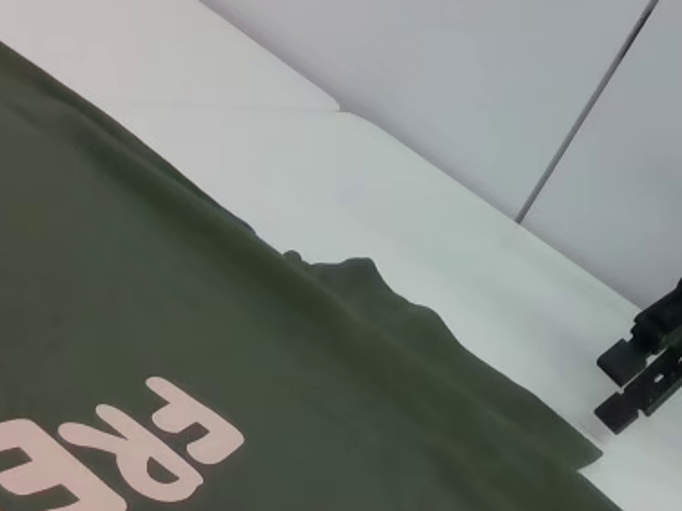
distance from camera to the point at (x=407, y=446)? The z-distance from the camera to the point at (x=407, y=446) is 482 mm.
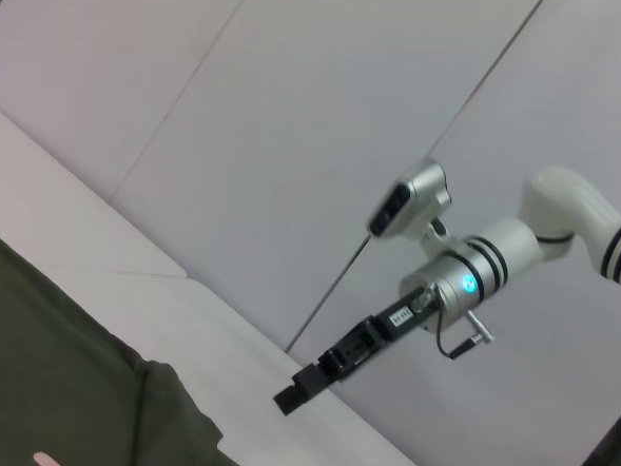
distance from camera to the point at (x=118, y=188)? The z-distance from the camera to the point at (x=118, y=188) is 1021 mm.
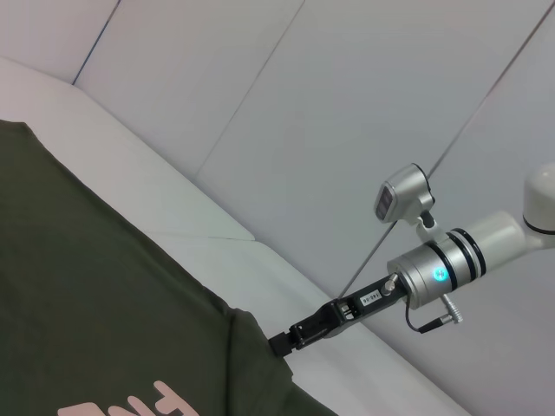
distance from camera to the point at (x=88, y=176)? The z-distance from the camera to the point at (x=88, y=176) is 725 mm.
